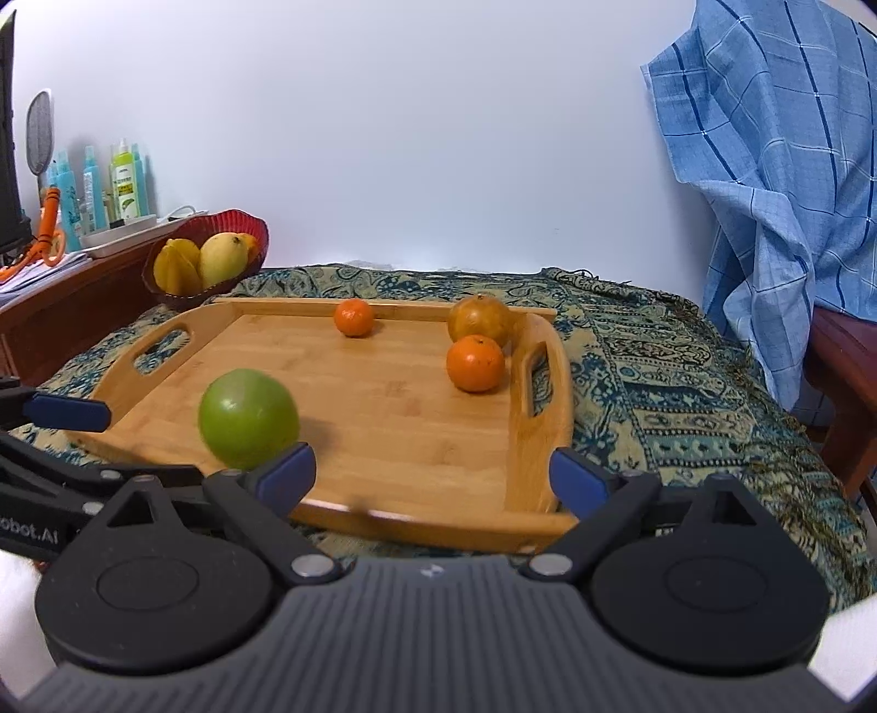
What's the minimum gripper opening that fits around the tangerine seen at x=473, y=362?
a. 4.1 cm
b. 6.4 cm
a. 4.1 cm
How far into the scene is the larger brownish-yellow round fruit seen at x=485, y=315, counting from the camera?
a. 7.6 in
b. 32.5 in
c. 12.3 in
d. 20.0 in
c. 12.3 in
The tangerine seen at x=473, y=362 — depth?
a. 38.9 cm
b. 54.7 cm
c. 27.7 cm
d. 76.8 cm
c. 27.7 cm
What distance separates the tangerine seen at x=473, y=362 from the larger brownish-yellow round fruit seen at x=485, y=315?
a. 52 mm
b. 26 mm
a. 52 mm
